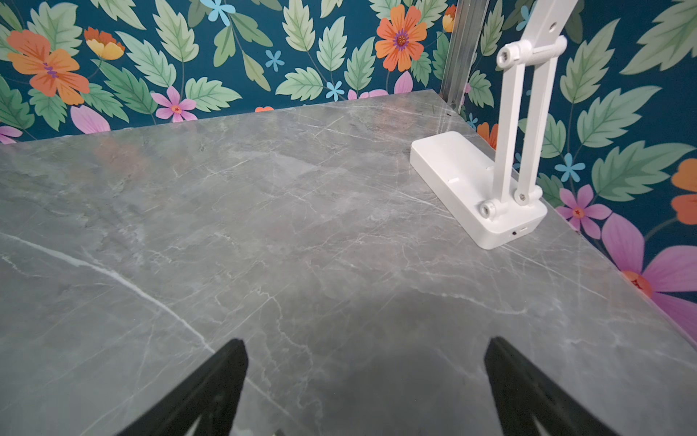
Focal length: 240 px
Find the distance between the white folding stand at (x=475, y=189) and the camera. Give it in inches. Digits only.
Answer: 9
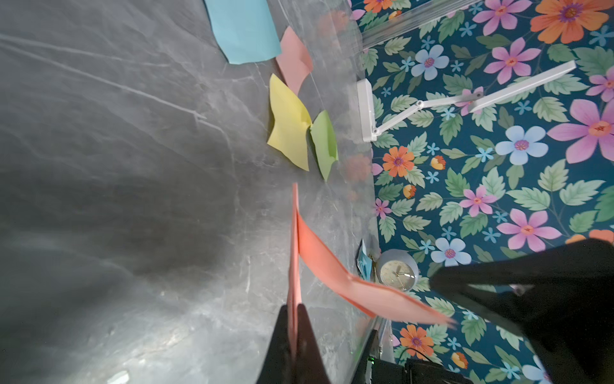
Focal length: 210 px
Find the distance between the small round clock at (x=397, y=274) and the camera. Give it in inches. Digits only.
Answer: 19
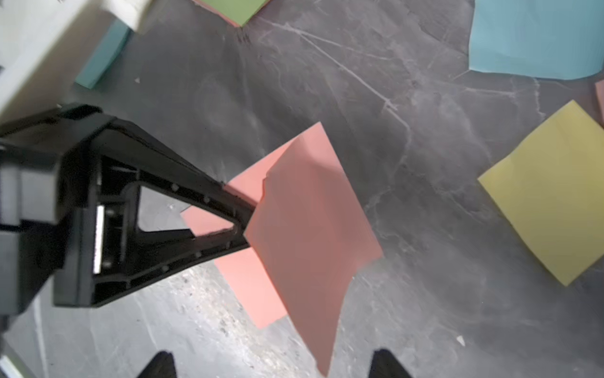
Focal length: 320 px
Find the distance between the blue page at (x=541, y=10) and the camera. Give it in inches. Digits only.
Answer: 9
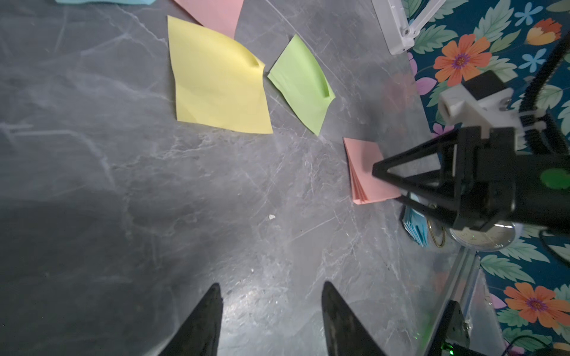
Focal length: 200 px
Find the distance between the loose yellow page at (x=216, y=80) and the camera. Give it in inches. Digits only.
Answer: 6
